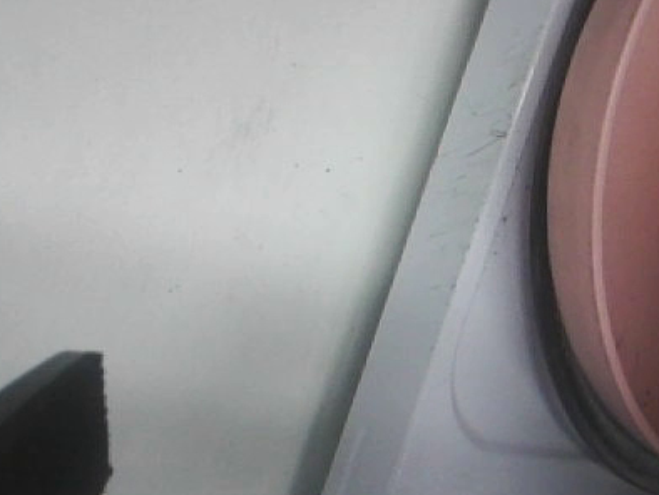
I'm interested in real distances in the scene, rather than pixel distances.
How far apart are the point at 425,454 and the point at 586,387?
5.5cm

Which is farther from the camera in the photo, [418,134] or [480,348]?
[418,134]

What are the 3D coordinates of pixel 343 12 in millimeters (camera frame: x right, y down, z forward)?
(4, -72, 253)

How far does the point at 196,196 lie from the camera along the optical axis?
24.5 cm

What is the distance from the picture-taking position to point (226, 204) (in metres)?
0.25

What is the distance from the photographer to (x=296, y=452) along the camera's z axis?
0.29m

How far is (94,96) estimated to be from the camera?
0.734 ft

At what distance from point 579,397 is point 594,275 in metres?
0.07

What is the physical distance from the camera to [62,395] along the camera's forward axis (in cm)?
10.7

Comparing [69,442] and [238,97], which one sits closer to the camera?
[69,442]

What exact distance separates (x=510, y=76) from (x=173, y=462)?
15.3cm

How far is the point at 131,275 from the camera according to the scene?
0.792 ft

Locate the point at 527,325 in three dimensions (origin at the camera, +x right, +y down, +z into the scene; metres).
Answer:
(0.063, 0.025, 0.262)

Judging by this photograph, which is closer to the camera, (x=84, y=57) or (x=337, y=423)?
(x=84, y=57)

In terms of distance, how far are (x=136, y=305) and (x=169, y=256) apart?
1.6cm

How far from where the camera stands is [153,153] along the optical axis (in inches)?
9.27

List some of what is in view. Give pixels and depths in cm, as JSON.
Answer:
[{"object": "matt pink plate", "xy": [656, 209], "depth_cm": 25.5}]

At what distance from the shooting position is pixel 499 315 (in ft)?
0.83
